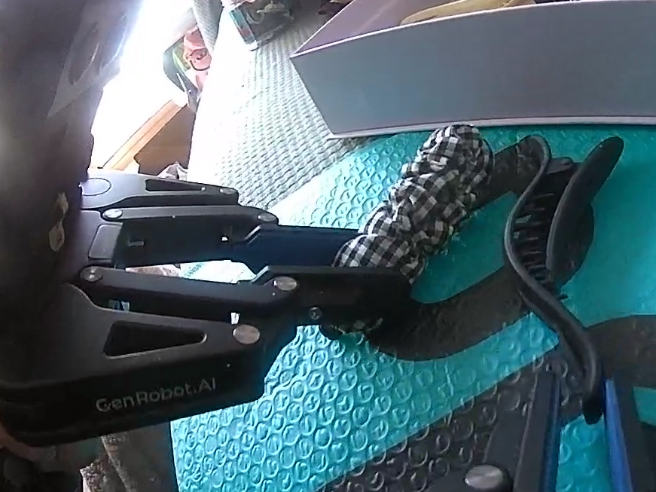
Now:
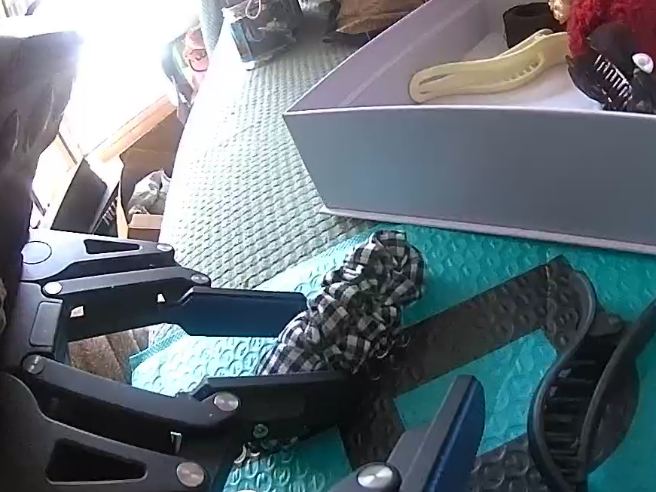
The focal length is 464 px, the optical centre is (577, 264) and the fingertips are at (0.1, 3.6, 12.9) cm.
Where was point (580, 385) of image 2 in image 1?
[541, 215]
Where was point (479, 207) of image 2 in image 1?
[463, 106]
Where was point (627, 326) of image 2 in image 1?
[576, 165]
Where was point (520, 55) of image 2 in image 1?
out of view
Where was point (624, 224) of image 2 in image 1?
[581, 100]
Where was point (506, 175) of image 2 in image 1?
[477, 72]
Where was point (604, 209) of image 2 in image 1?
[559, 88]
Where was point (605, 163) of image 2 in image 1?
[552, 47]
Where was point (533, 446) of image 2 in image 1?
[510, 266]
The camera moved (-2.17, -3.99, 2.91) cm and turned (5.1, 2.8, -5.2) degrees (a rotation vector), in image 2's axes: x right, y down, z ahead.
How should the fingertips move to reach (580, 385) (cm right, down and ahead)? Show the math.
Match in image 1: (541, 215)
Lens distortion: small
With the camera's turn undone = (541, 215) rotated by (-5.1, -2.8, 5.2) degrees = (521, 252)
Parallax in y = 252 − 385 = -133 px
Pixels from centre = 252 − 264 = -12 px
Depth = (focal length × move down − pixels from centre × move ahead) / parallax = (464 × (-3.99) − (-12) × 2.91) / (-133) = (-1851.36 − (-34.92)) / (-133) = -1816.44 / (-133) = 13.7 cm
Right of the camera = (x − centre x) × depth / focal length = (580 − 577) × 13.7 / 464 = 0.1 cm
Down from the camera = (y − centre y) × depth / focal length = (385 − 264) × 13.7 / 464 = 3.6 cm
Offset = (right, down, depth) − fingertips = (0.1, 3.6, 13.7) − (0.1, 3.6, 12.9) = (0.0, 0.0, 0.8) cm
Would closing now pinch that exact spot? maybe
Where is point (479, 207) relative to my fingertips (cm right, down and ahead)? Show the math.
Match in image 1: (463, 106)
Lens distortion: too large to triangulate
Depth by eye ≈ 18.4 cm
Right of the camera = (x − centre x) × depth / focal length = (479 − 577) × 18.4 / 464 = -3.9 cm
Down from the camera = (y − centre y) × depth / focal length = (207 − 264) × 18.4 / 464 = -2.3 cm
Offset = (right, down, depth) − fingertips = (-3.9, -2.3, 18.4) − (0.1, 3.6, 12.9) = (-4.0, -5.9, 5.5) cm
Would closing now pinch that exact spot? no
